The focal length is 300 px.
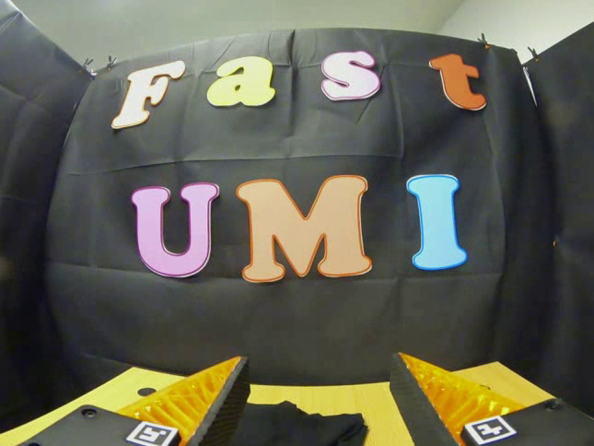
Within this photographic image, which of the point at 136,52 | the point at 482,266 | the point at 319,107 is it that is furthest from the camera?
the point at 136,52

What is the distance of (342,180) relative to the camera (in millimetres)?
804

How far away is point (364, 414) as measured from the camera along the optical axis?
54.7 centimetres

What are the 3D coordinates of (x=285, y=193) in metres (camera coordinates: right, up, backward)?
(-0.032, 0.090, -0.810)

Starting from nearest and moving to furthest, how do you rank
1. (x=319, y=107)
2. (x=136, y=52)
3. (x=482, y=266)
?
(x=482, y=266) < (x=319, y=107) < (x=136, y=52)

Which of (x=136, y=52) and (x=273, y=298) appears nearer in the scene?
(x=273, y=298)

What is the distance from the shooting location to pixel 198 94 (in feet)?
2.990

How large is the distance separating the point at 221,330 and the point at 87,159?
85.5 cm

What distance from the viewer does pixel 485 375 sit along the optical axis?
2.079 ft

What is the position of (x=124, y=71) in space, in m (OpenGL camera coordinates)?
(-0.737, 0.752, -0.989)

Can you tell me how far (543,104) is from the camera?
747 millimetres

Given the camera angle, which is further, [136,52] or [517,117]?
[136,52]

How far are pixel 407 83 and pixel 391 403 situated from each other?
1.051 meters

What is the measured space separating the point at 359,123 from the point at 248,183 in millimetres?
374

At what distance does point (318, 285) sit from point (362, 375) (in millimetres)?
312

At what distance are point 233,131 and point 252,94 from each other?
0.540ft

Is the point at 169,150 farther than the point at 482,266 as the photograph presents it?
Yes

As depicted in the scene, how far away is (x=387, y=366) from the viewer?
706mm

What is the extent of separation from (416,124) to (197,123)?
2.195 ft

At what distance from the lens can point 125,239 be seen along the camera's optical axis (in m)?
0.835

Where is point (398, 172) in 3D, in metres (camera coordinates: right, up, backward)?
(0.278, 0.162, -0.798)

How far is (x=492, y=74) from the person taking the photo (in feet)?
2.686

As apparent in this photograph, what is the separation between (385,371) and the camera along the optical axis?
0.703m
